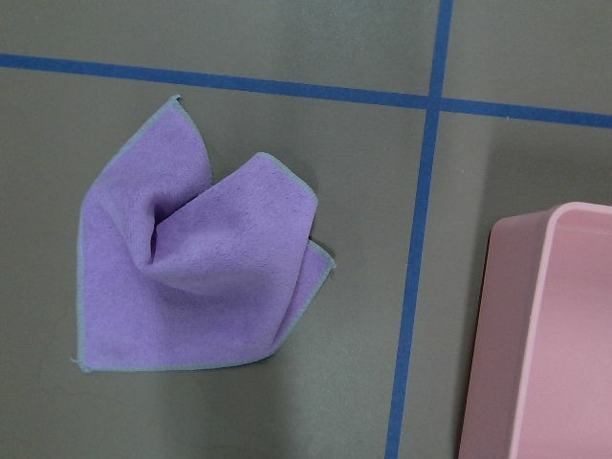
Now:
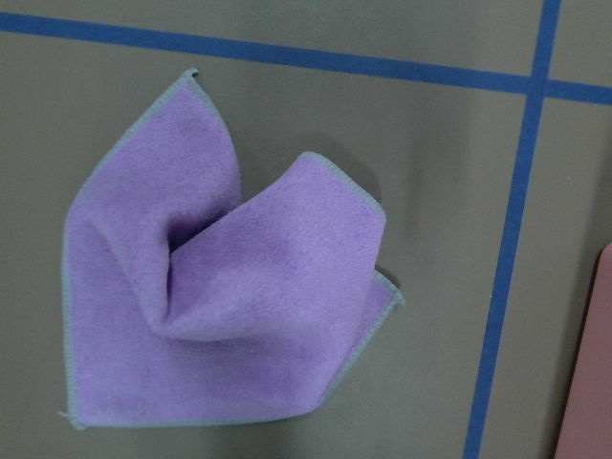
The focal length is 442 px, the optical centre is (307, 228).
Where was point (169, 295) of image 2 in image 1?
[153, 250]
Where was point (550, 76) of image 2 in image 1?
[443, 96]
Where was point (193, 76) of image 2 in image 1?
[177, 99]
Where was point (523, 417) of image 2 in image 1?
[439, 365]
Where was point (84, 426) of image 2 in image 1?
[89, 369]
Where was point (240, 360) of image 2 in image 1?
[211, 315]
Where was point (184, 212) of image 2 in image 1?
[165, 192]
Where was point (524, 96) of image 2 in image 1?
[424, 110]
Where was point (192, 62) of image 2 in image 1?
[178, 90]
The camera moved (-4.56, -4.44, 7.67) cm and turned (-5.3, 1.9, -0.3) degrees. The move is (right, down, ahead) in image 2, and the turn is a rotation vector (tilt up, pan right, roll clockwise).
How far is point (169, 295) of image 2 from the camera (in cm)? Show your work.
Match in image 1: (153, 250)
Lens distortion: small
Corrected for the turn = (153, 250) rotated by (5.3, -1.9, 0.3) degrees = (136, 208)
Shift in y = 208 - 295 = -87 px
Pixels from centre = 208 - 228 = -20 px
Depth = (focal length * move down - pixels from centre * move ahead) / shift = (442 * (-4.44) - (-20) * 7.67) / (-87) = (-1962.48 - (-153.4)) / (-87) = -1809.08 / (-87) = 20.8 cm
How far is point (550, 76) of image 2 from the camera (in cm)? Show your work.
Match in image 1: (443, 96)
Lens distortion: small
Corrected for the turn = (443, 96) rotated by (5.3, -1.9, 0.3) degrees = (432, 52)
Shift in x = 432 - 550 = -118 px
Pixels from centre = 432 - 307 = 125 px
Depth = (focal length * move right - pixels from centre * move ahead) / shift = (442 * (-4.56) - 125 * 7.67) / (-118) = (-2015.52 - 958.75) / (-118) = -2974.27 / (-118) = 25.2 cm
